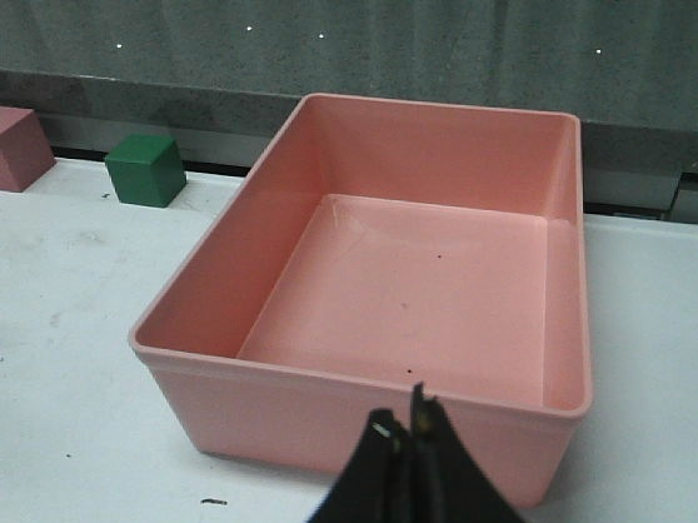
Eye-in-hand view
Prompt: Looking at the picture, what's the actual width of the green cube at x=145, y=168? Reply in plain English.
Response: roughly 64 mm

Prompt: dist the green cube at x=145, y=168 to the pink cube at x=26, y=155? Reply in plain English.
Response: approx 146 mm

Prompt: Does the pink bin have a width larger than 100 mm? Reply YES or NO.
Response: YES.

